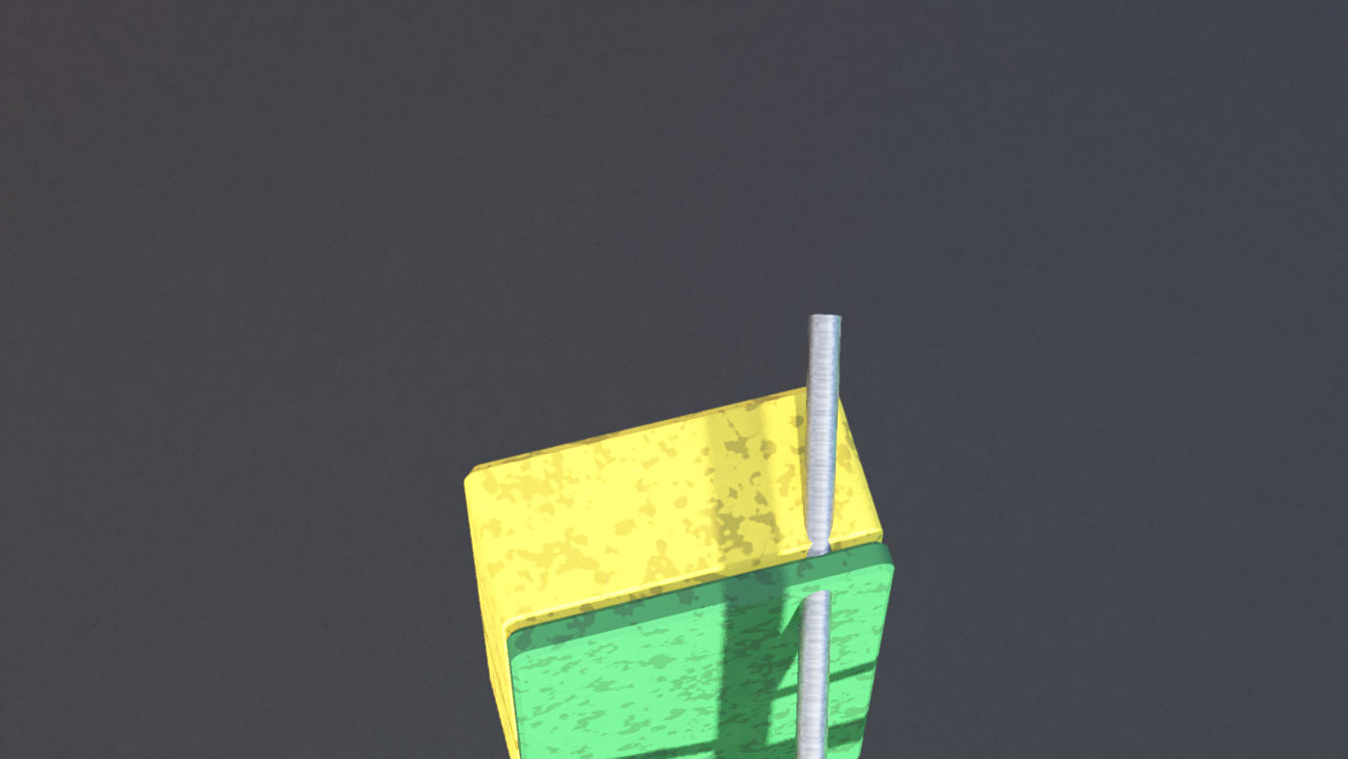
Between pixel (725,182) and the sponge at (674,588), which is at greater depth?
pixel (725,182)
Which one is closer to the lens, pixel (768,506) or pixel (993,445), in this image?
pixel (768,506)
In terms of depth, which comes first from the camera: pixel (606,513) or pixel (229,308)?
pixel (606,513)
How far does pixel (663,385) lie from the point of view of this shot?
1.84 m
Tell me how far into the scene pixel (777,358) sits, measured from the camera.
1.85 m
